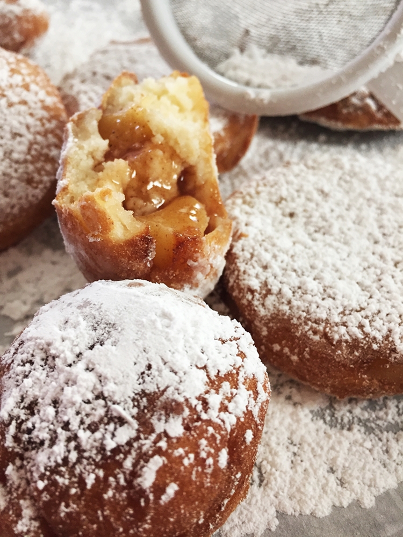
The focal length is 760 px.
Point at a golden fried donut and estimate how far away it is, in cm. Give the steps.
Location: (144, 186)
Endpoints: (131, 75), (156, 281)
Apparent span = √((156 − 131)² + (281 − 75)²) = 208 px
Real span ≈ 6.9 cm
Depth = focal length × real span ÷ apparent span = 760 × 6.9 ÷ 208 = 25.2 cm
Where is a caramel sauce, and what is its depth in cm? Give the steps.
Location: (155, 183)
Endpoints: (119, 113), (182, 236)
Apparent span = √((182 − 119)² + (236 − 113)²) = 138 px
Real span ≈ 4.6 cm
Depth = focal length × real span ÷ apparent span = 760 × 4.6 ÷ 138 = 25.3 cm
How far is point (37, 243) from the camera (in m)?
0.304
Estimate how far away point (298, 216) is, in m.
0.278
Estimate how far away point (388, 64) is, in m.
0.286
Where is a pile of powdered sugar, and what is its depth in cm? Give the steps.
Location: (268, 70)
Endpoints: (217, 65), (328, 75)
Apparent span = √((328 − 217)² + (75 − 65)²) = 111 px
Real span ≈ 4.7 cm
Depth = focal length × real span ÷ apparent span = 760 × 4.7 ÷ 111 = 32.2 cm
